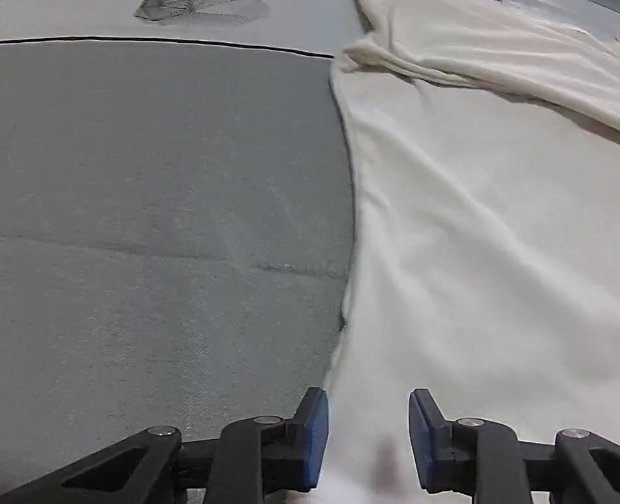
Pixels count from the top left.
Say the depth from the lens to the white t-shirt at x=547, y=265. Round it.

About 27 centimetres from the camera.

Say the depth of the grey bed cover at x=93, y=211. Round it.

About 26 centimetres from the camera.

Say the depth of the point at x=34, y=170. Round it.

About 28 centimetres from the camera.

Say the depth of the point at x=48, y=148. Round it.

About 29 centimetres from the camera.

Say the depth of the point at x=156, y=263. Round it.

About 25 centimetres from the camera.

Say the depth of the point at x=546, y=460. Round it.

About 9 centimetres from the camera.

